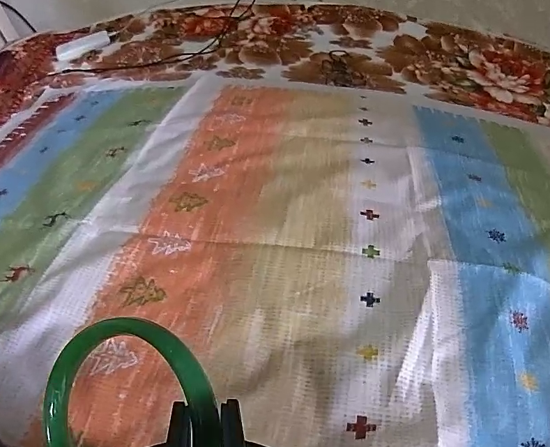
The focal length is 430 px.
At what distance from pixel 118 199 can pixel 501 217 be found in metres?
0.441

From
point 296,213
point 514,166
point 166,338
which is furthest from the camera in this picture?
point 514,166

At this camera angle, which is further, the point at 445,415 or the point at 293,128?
the point at 293,128

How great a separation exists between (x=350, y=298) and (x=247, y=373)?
0.360 ft

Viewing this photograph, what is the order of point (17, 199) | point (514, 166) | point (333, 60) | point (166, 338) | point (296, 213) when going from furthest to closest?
1. point (333, 60)
2. point (514, 166)
3. point (17, 199)
4. point (296, 213)
5. point (166, 338)

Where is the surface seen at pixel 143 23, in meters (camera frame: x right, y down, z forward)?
(-0.316, -0.544, 1.010)

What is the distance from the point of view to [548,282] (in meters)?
0.368

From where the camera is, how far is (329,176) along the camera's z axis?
19.62 inches

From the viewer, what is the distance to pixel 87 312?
334mm

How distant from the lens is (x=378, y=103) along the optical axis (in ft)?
2.254

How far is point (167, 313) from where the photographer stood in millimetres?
338

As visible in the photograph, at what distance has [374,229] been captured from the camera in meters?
0.421

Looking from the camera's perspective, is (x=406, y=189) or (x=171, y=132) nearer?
(x=406, y=189)

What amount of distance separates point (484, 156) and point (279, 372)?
0.457 metres

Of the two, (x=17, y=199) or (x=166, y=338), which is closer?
(x=166, y=338)

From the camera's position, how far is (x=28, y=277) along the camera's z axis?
0.365m

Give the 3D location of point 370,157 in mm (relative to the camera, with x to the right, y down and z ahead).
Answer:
(122, -87, 536)

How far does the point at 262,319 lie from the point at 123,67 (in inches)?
29.37

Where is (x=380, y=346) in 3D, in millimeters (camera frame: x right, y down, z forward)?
(82, 89, 309)

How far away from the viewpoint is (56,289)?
351mm

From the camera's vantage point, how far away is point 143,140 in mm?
583

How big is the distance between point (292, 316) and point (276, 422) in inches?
3.68

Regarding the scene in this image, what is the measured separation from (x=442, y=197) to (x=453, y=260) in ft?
0.363
